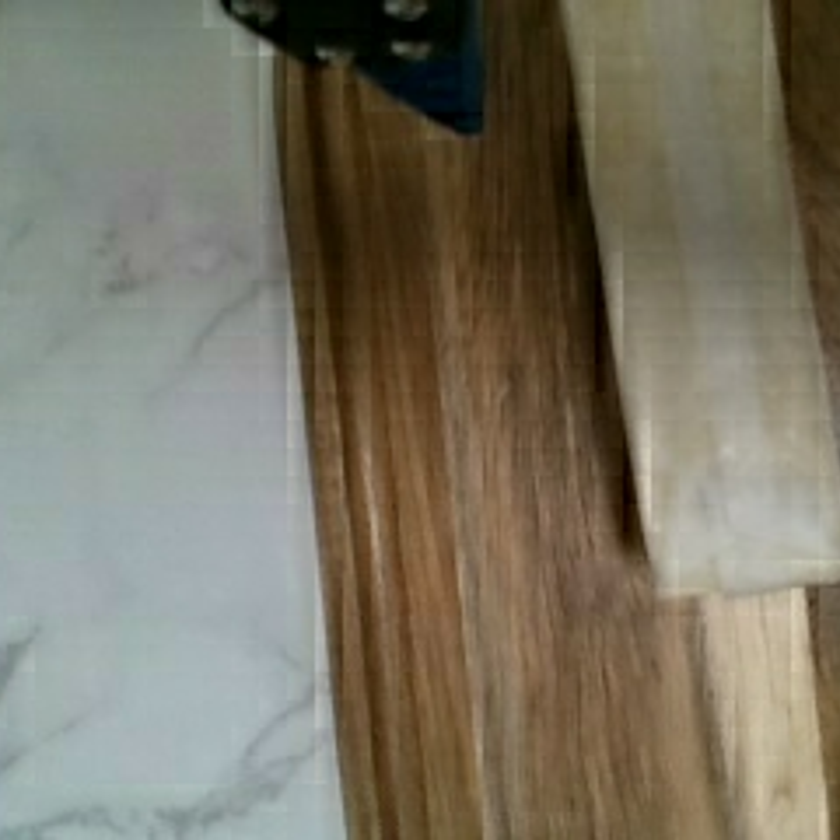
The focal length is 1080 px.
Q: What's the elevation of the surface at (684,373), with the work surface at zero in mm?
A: around 43 millimetres
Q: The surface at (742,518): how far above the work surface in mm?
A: around 43 millimetres
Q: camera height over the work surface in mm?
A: around 215 millimetres
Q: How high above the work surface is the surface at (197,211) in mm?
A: around 0 millimetres
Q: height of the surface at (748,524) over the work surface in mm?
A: around 43 millimetres
